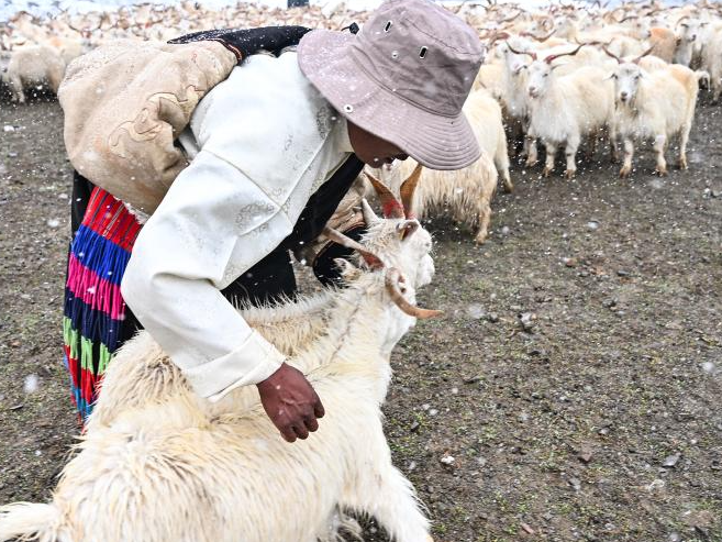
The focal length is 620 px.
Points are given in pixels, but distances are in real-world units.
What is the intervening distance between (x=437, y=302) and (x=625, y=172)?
3398mm

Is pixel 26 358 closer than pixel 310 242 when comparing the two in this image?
No

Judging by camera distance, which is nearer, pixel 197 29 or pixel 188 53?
pixel 188 53

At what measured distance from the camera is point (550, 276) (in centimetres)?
462

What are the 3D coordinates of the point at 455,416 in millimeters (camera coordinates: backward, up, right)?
(-3171, -731, 472)

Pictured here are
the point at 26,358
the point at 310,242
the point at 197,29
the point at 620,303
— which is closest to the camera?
the point at 310,242

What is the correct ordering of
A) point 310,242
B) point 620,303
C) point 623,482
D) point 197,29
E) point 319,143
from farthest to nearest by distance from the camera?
point 197,29 > point 620,303 > point 623,482 > point 310,242 > point 319,143

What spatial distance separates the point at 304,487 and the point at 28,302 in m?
3.14

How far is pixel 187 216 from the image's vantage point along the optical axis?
123 centimetres

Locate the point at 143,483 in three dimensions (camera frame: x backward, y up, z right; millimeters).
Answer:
(-1506, -524, -539)

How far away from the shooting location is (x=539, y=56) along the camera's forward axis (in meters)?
7.01

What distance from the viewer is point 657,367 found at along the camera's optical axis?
3.53m

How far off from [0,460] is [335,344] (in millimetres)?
1853

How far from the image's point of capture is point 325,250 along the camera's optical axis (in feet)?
7.97

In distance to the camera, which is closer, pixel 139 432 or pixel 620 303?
pixel 139 432

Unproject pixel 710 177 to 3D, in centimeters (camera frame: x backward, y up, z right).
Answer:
(-643, 94, 349)

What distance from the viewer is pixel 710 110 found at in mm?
9123

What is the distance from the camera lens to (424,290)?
448 cm

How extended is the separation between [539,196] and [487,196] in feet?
4.15

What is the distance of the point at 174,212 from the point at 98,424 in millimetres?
923

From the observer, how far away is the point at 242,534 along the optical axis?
165cm

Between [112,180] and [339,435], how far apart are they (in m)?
1.00

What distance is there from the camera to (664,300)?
13.8 feet
